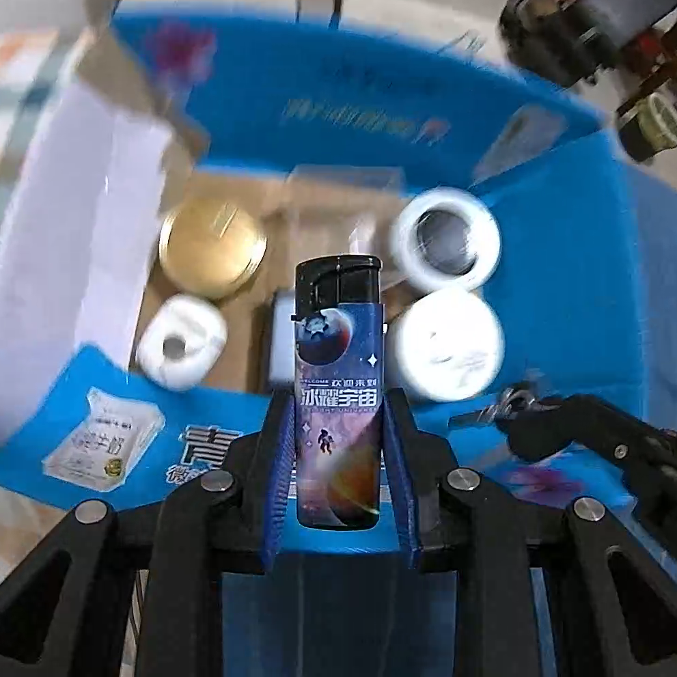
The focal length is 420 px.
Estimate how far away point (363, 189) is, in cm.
30.0
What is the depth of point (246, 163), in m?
0.28
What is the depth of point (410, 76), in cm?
22.6
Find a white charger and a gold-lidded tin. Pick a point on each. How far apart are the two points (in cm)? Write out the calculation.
White charger: pixel (182, 342), depth ≈ 23.1 cm
Gold-lidded tin: pixel (212, 246), depth ≈ 24.2 cm
Gap in the image plane ≈ 5.8 cm
Depth gap = 24.2 - 23.1 = 1.1 cm
Total distance = √(gap in the image plane² + depth gap²) = √(5.8² + 1.1²) = 5.9 cm
